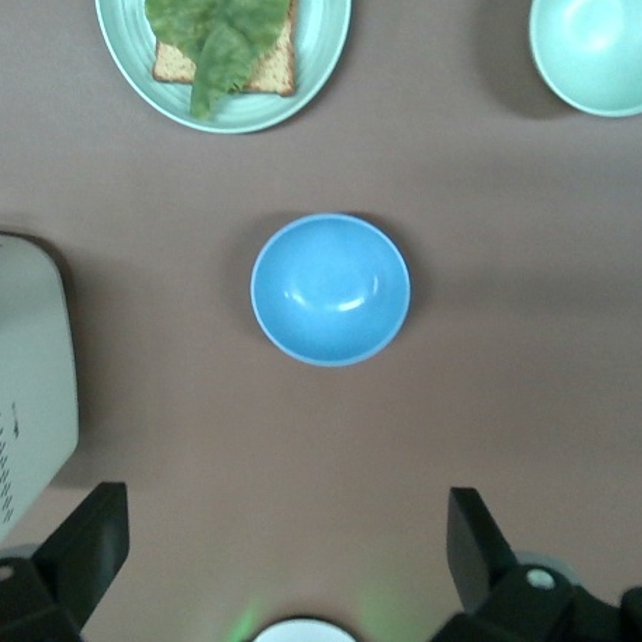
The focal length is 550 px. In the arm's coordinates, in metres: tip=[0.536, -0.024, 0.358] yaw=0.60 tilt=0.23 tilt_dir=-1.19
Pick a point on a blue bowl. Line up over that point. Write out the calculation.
Blue bowl: pixel (329, 280)
Where the gripper would land: (330, 261)
Gap right in the picture: about -0.002 m
Gap up in the picture: about -0.018 m
Picture right, in the arm's axes = (cos(yaw), sin(yaw)) = (cos(0.60), sin(0.60)) = (0.825, 0.565)
Picture up, in the arm's axes = (-sin(yaw), cos(yaw)) = (-0.565, 0.825)
Move = gap right * picture right + gap up * picture up = -0.002 * (0.825, 0.565) + (-0.018) * (-0.565, 0.825) = (0.009, -0.016) m
Target = tip + move = (0.536, -0.024) + (0.009, -0.016) = (0.545, -0.040) m
Length of the move = sqrt(0.009^2 + (-0.016)^2) = 0.018 m
Lined up already (within 0.02 m)? 0.018 < 0.02, so yes
